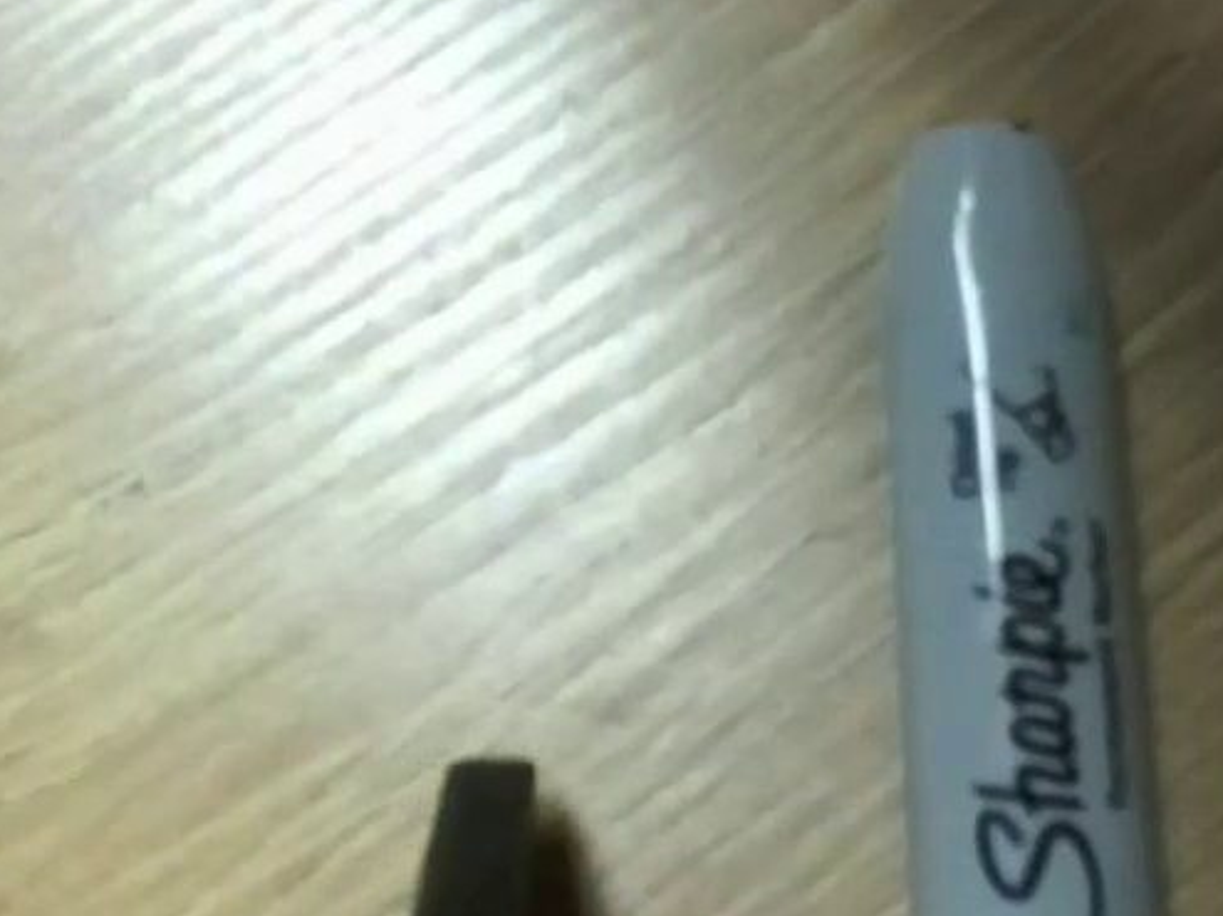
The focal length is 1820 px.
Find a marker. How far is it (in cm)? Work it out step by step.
Position in the image: (1021, 716)
Opposite edges: (900, 689), (1142, 678)
Apparent size = √((1142 - 900)² + (689 - 678)²) = 242 px
Real size ≈ 2.1 cm
Depth = focal length · real size / apparent size = 1820 · 2.1 / 242 = 15.8 cm
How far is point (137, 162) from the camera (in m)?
0.182
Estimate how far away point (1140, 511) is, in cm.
17.0
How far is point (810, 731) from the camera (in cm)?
17.1
